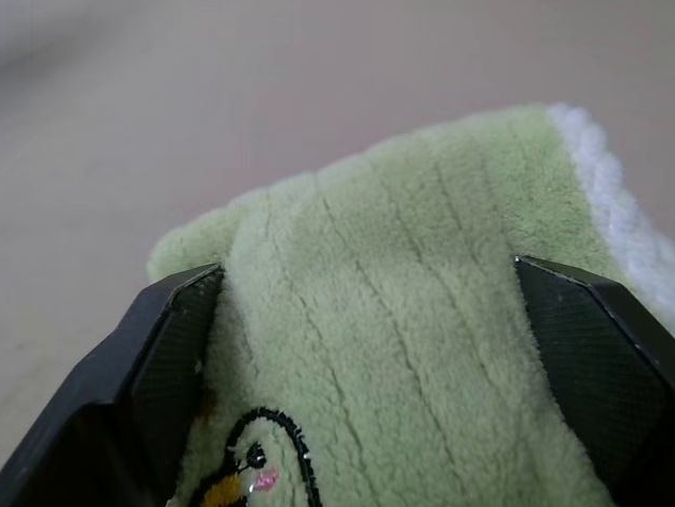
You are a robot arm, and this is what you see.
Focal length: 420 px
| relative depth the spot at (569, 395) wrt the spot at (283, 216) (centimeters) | -2.6 |
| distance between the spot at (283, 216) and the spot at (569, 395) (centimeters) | 6.9 |
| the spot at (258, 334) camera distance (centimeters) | 8.6 |
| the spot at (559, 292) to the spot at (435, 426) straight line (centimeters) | 3.3 |
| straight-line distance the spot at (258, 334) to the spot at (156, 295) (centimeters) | 2.2 |
